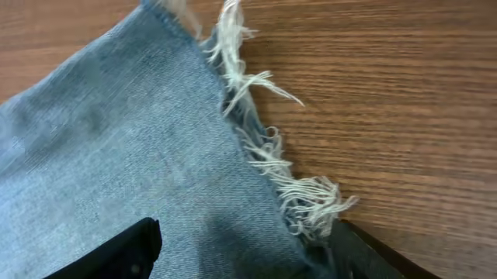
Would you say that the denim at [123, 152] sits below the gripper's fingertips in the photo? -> No
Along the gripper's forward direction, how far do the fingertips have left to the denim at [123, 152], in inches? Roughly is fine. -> 2in
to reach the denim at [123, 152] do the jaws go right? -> No
